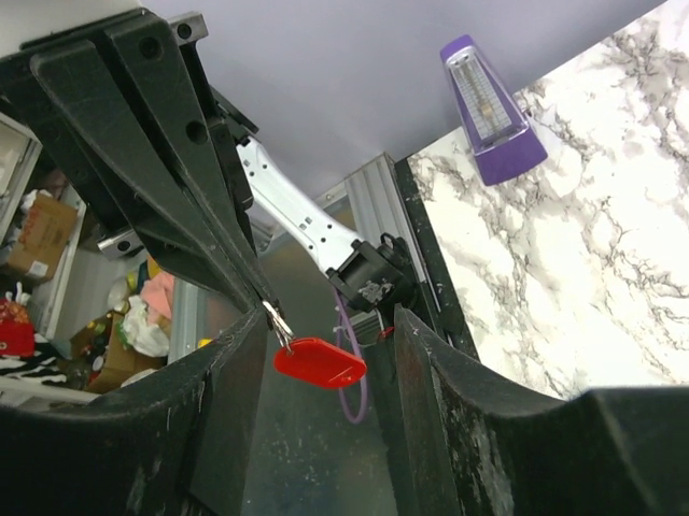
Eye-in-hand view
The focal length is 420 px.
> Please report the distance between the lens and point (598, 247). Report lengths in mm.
501 mm
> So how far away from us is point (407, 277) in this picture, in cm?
59.6 cm
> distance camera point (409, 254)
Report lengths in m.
0.654 m
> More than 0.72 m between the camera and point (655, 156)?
no
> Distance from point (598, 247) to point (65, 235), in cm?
231.6 cm
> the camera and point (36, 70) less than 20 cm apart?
yes
